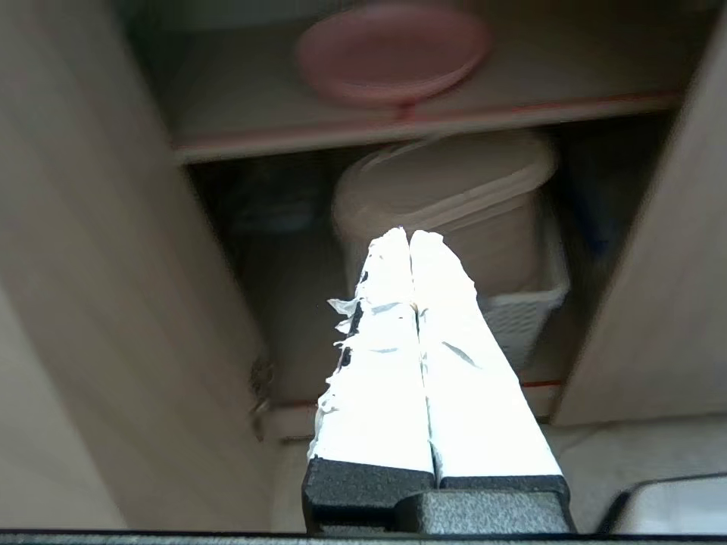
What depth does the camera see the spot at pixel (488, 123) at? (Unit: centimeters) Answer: About 46.2cm.
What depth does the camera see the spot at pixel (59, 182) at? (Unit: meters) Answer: It's 0.298m away.
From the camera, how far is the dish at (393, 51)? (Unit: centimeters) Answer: Its depth is about 55.1cm.
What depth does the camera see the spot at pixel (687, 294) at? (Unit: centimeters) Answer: The camera is 47.4cm from the spot at pixel (687, 294).
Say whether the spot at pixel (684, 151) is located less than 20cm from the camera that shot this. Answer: nope
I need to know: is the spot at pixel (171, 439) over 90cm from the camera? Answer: nope
